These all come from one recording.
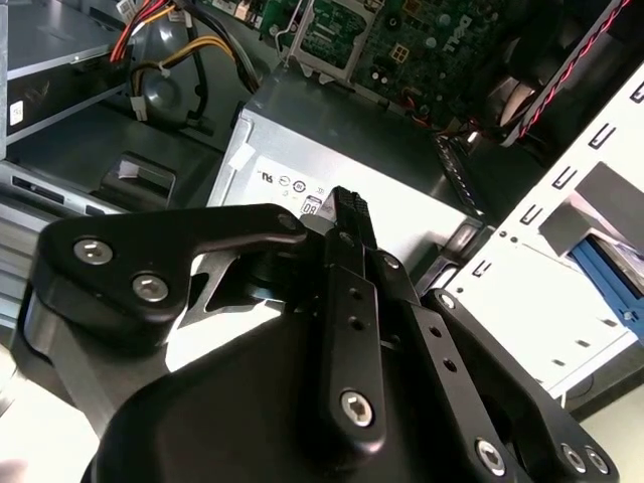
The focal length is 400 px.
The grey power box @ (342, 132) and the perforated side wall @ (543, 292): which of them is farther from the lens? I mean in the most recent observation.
perforated side wall
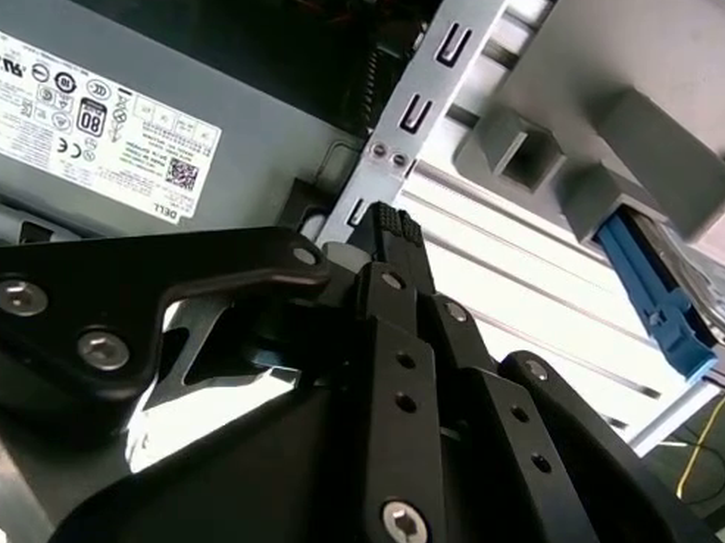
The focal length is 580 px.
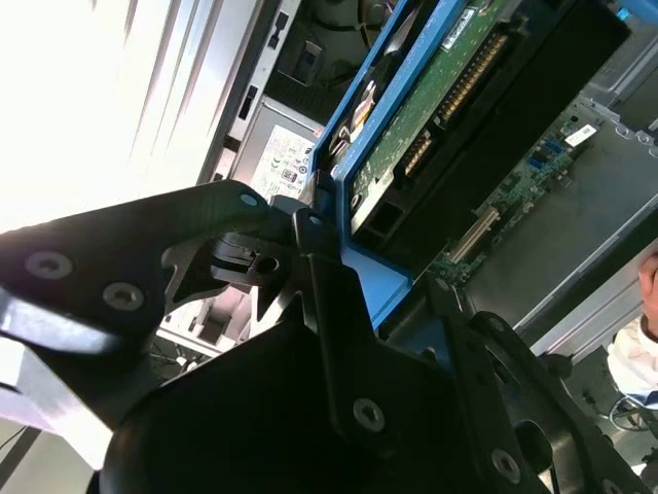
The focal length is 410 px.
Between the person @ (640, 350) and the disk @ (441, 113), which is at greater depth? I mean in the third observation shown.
person
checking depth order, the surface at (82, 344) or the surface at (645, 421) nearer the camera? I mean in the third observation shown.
surface at (82, 344)
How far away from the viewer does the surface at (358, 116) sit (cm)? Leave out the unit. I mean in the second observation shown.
21.2
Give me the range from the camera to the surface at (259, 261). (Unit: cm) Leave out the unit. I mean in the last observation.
11.0
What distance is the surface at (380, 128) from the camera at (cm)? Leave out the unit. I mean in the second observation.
17.7
